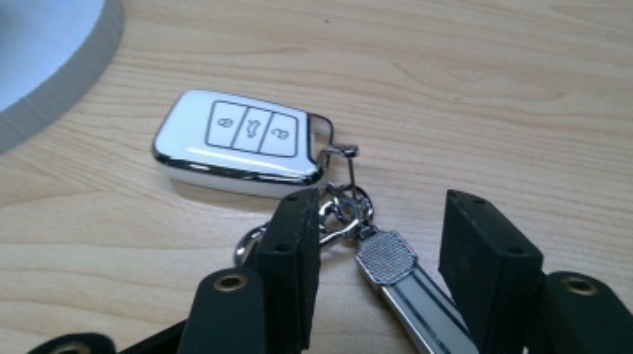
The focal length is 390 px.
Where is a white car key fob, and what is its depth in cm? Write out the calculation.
Location: (240, 144)
Endpoints: (160, 128), (328, 162)
Size in pixels = √((328 − 160)² + (162 − 128)²) = 171 px
True size ≈ 6.5 cm
Distance from the camera = focal length × true size / size in pixels = 390 × 6.5 / 171 = 14.8 cm
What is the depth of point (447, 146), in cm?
15.8
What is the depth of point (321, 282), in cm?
13.1
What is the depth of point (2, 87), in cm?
15.8
